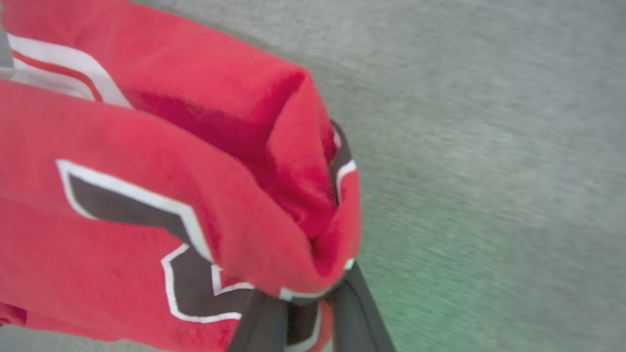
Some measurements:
[request] distance from camera to the spot at [71, 314]?
[reply] ~11.7 cm
[request] How far is the spot at [410, 237] to the spot at [503, 161]?
[reply] ~4.7 cm
[request] What depth would a depth sensor at the camera report for the spot at [410, 237]?
[reply] ~10.9 cm
[request] Between the spot at [432, 305] and the spot at [71, 314], how far is it?
[reply] ~16.1 cm
